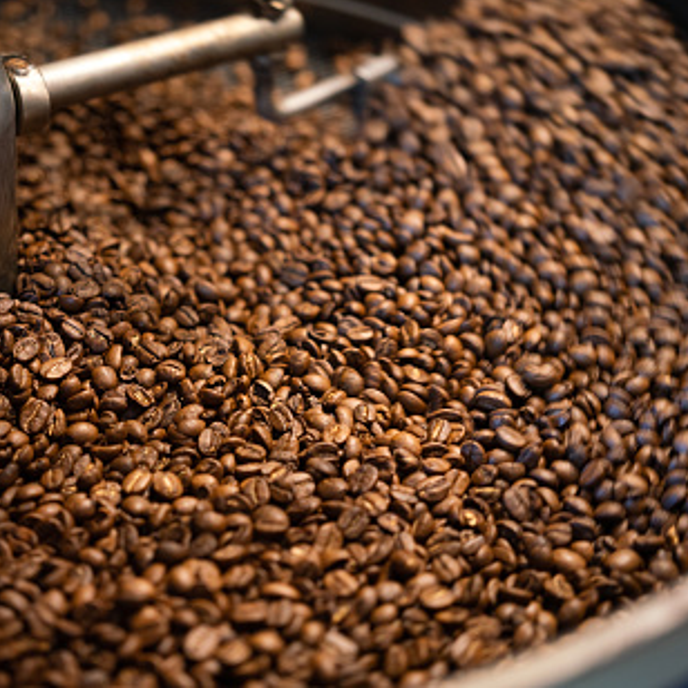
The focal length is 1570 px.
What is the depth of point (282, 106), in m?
0.676
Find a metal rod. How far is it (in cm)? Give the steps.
Position in the image: (166, 56)
Endpoints: (48, 86), (302, 21)
Span in the image = sqrt((302 - 48)**2 + (86 - 21)**2) = 262 px
Actual span ~ 10.0 cm
Depth = focal length * actual span / span in the image = 1570 * 10.0 / 262 = 59.9 cm
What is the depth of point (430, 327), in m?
0.567
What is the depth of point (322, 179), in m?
0.640
